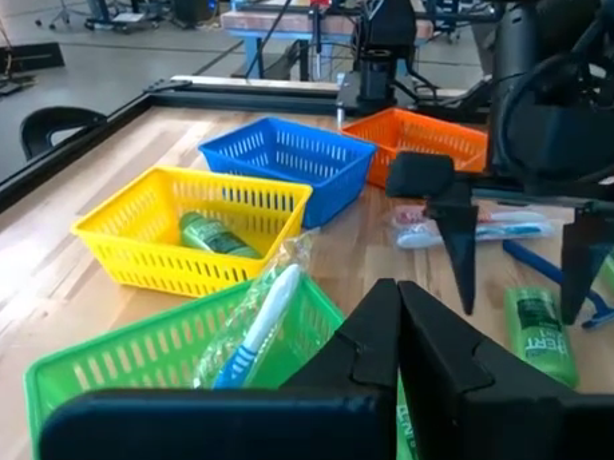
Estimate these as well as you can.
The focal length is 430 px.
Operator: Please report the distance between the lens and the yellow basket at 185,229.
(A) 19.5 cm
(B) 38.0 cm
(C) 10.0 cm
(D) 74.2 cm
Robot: (B)
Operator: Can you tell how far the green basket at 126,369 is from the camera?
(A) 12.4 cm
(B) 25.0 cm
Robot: (B)
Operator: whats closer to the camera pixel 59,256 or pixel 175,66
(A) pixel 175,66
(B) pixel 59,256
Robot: (B)
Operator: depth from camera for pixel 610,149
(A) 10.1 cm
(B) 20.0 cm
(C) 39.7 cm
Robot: (B)
